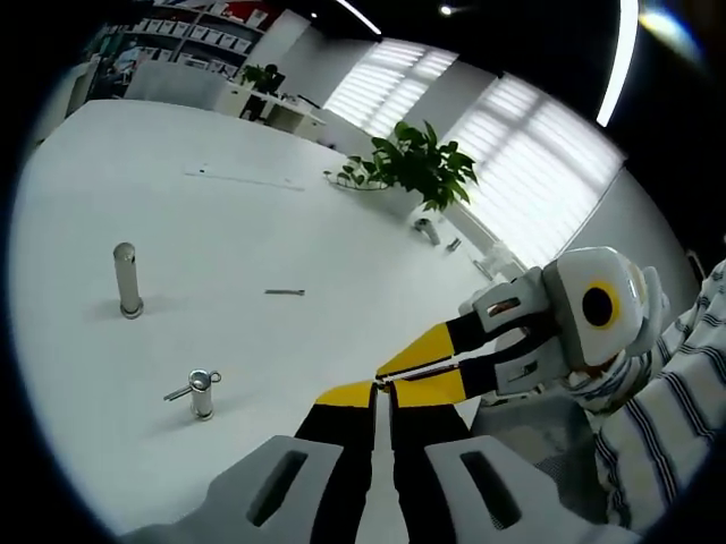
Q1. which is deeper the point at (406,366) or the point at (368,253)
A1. It's the point at (368,253).

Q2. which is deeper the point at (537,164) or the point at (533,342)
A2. It's the point at (537,164).

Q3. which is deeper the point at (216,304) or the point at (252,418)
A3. It's the point at (216,304).

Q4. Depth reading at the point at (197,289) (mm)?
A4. Roughly 191 mm from the viewpoint.

